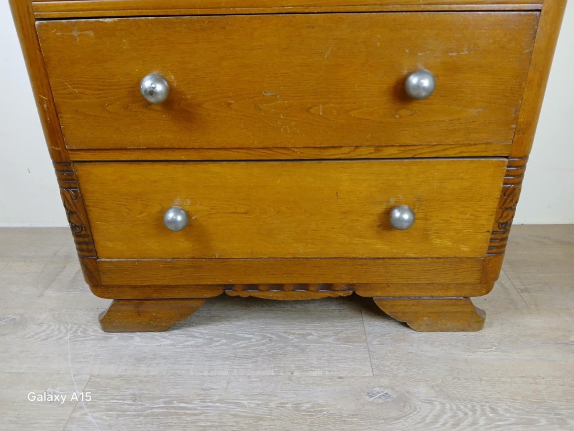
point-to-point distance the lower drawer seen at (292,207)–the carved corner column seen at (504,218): 35cm
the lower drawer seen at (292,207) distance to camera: 102cm
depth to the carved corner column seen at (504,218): 103cm
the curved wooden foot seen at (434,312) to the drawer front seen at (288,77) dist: 50cm
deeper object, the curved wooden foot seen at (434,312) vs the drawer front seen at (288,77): the curved wooden foot
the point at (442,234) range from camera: 104cm
